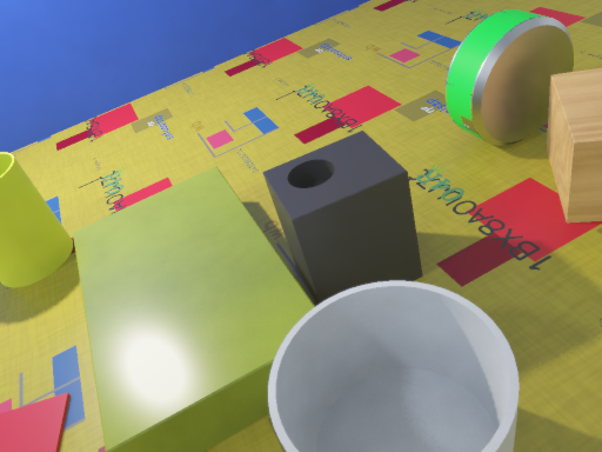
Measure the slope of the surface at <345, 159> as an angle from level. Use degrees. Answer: 0°
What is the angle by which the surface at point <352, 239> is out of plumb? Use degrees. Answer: 0°
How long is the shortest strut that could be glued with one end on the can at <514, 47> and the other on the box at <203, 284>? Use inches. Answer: 6.1 inches
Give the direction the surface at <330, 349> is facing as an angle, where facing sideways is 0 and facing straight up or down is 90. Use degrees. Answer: 3°
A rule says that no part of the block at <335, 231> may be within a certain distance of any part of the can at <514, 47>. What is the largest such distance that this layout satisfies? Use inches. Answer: 3.3 inches
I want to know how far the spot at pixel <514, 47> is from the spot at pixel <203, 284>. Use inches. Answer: 9.2 inches
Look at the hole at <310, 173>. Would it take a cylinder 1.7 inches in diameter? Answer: no
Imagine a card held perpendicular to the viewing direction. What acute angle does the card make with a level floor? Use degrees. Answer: 52°
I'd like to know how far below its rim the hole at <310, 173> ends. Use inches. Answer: 0.5 inches
